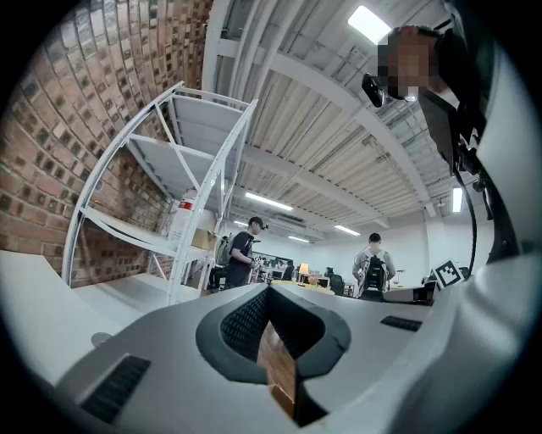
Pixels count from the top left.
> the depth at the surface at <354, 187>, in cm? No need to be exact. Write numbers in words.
two hundred seventy-five centimetres
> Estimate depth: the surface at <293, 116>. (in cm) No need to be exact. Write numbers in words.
one hundred sixty centimetres
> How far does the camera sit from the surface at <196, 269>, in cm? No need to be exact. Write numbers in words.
three hundred sixty centimetres
